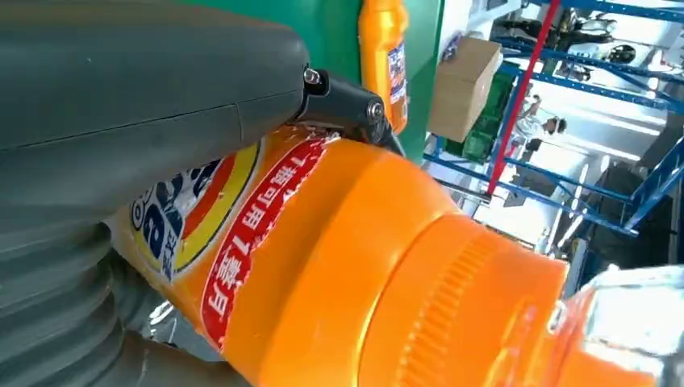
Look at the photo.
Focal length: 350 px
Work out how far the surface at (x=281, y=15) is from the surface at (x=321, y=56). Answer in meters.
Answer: About 0.099 m.
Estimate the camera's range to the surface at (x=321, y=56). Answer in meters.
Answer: About 0.488 m.
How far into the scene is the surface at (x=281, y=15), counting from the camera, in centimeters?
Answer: About 39.9 cm.
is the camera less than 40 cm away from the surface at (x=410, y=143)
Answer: Nope.
